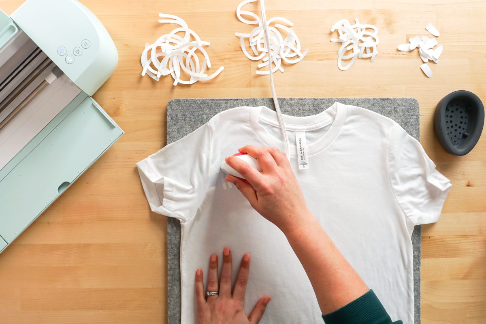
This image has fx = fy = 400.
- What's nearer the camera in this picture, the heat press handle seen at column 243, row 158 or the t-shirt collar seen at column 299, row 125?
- The heat press handle is the nearer one.
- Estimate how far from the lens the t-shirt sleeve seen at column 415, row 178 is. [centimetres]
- Maybe 67.0 cm.
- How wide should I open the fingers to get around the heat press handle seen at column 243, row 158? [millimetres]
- Looks like 52 mm.
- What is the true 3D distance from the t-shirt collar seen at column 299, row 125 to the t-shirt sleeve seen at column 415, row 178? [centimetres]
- 21.4 cm or so.
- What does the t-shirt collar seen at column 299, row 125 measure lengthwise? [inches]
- I make the t-shirt collar seen at column 299, row 125 about 5.8 in.
